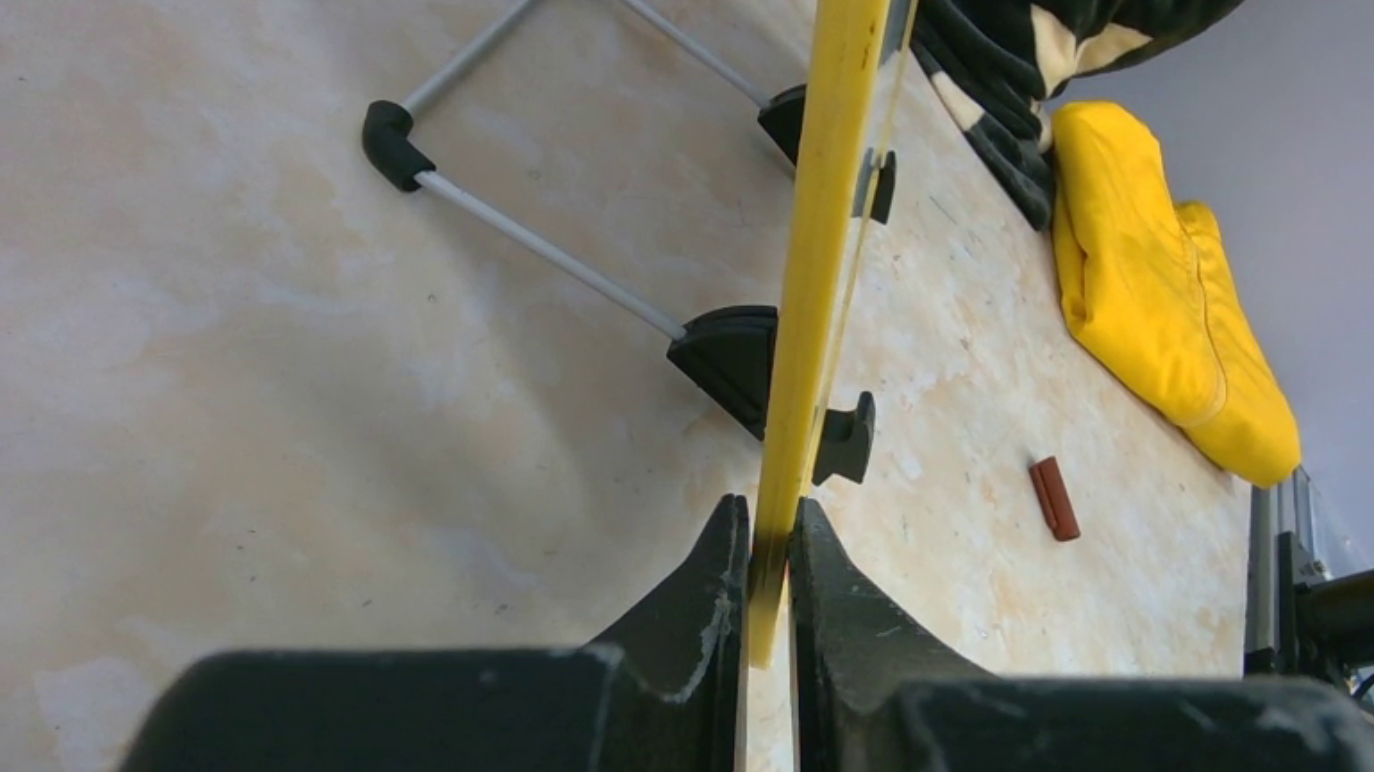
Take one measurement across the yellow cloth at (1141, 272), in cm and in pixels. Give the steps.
Physical size: about 29.7 cm
Endpoints: (1075, 104), (1215, 461)
Size in pixels = sqrt((1215 - 1075)^2 + (461 - 104)^2) = 383 px
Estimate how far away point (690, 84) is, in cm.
32.2
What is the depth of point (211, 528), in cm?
14.4
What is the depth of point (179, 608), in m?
0.135
